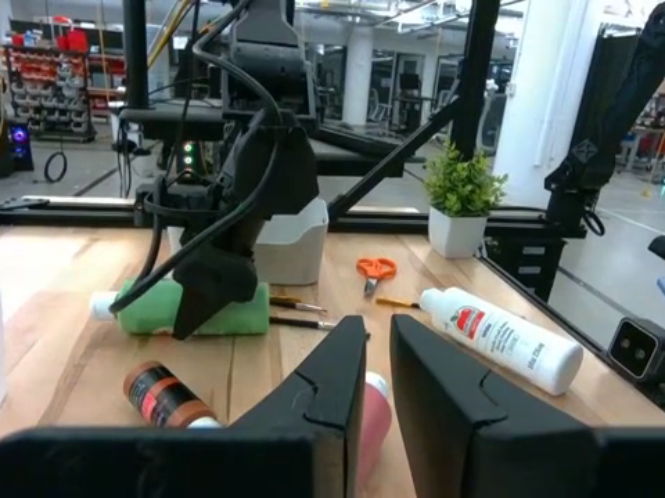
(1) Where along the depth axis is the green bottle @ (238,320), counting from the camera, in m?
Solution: 0.409 meters
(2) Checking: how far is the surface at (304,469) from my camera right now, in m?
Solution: 0.035 meters
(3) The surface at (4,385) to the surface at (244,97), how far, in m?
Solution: 0.274 meters
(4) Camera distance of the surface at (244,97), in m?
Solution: 0.350 meters
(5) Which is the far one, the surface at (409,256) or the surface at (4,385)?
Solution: the surface at (409,256)
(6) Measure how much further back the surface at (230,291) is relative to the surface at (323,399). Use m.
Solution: 0.278 meters
